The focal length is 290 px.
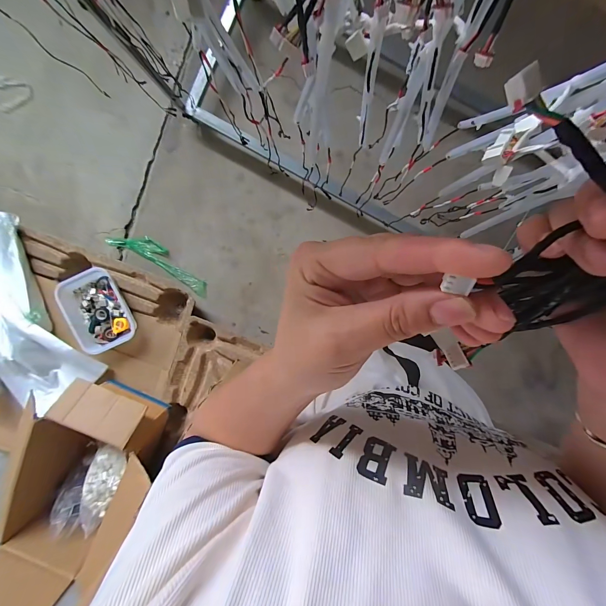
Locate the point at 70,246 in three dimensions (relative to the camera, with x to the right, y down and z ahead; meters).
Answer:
(-1.026, -0.248, 1.285)

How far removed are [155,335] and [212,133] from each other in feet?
3.044

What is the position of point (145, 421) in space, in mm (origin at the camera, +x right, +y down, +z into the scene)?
(-591, 448, 1098)

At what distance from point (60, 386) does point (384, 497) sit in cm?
156.4

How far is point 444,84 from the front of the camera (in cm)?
34.9

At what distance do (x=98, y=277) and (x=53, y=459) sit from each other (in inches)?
29.01

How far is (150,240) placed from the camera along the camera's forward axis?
1372 millimetres

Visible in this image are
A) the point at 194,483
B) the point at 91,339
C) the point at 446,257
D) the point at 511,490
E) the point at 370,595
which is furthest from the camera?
the point at 91,339

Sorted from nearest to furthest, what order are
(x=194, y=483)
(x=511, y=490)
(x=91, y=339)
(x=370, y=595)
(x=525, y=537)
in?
1. (x=370, y=595)
2. (x=525, y=537)
3. (x=511, y=490)
4. (x=194, y=483)
5. (x=91, y=339)

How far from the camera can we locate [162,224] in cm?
136.4

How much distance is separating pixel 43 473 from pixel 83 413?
36.4cm

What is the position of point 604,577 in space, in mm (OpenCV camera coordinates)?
(171, 156, 166)

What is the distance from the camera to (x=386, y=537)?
7.17 inches

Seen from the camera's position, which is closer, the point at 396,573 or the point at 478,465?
the point at 396,573

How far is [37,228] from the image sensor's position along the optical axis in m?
1.257

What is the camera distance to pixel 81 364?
1.242 meters

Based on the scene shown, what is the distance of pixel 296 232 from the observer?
1.317 meters

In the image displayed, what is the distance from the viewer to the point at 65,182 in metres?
1.312

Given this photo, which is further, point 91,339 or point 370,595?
point 91,339

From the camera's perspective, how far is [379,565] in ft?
0.557

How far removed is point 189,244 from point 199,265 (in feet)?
0.341

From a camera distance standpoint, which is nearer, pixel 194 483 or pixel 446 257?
pixel 446 257

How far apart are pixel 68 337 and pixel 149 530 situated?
137.0cm
